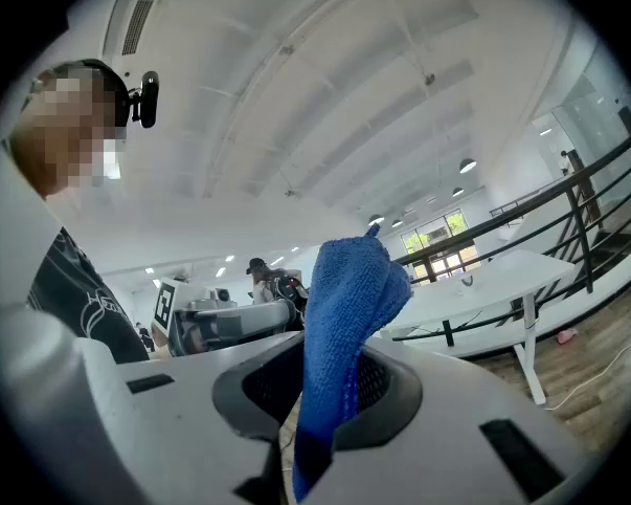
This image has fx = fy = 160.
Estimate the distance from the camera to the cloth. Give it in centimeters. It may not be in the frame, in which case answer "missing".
8

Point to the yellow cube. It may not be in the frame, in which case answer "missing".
missing

